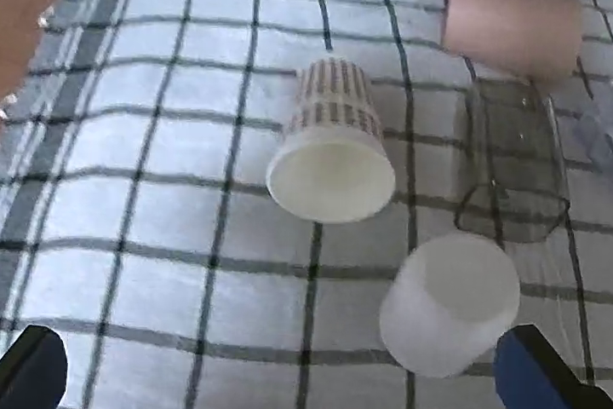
Input: To set a block down between the paper cup at (330, 169) and the white cup at (454, 296) in the image, which side of the paper cup at (330, 169) should it go on, left or right?
Output: Right
Input: If the robot clears objects from left to right in the image, which does it pick first, the white cup at (454, 296) or the paper cup at (330, 169)?
Output: The paper cup
